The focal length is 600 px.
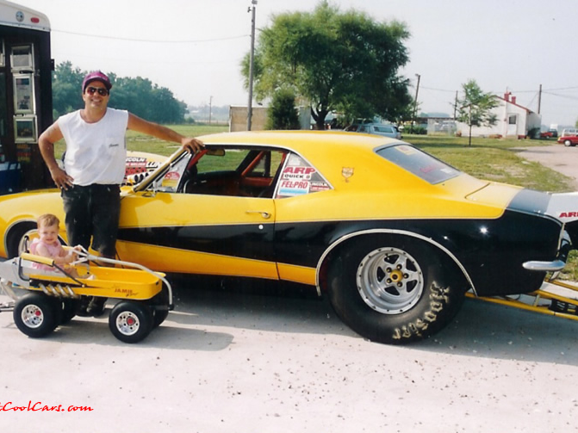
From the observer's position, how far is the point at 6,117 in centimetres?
731

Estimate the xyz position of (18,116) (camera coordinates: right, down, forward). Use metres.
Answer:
(-3.21, -1.19, 7.16)

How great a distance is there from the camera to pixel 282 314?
4.93m

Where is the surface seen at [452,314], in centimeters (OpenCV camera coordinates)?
(112, 67, 410)

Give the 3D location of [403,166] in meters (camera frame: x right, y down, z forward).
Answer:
(0.85, -0.37, 4.44)

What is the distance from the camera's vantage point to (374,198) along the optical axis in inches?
167

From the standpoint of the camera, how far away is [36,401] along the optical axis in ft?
11.0

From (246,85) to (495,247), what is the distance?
4707 centimetres

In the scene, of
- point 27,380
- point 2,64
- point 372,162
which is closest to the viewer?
point 27,380

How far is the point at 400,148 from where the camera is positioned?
4.87 meters

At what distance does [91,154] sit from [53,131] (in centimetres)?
35

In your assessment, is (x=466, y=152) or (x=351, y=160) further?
(x=466, y=152)

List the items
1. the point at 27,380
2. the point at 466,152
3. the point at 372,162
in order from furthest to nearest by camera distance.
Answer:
the point at 466,152 > the point at 372,162 > the point at 27,380

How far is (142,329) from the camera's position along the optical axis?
4204 millimetres

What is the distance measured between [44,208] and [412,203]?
119 inches

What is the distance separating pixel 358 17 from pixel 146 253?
1837 inches

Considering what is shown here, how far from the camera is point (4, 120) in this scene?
290 inches

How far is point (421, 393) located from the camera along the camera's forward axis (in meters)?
3.53

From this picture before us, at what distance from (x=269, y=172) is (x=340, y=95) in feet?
135

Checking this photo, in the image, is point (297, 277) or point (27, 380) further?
point (297, 277)

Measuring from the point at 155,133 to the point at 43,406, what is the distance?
7.29 feet

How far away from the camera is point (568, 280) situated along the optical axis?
6.01m
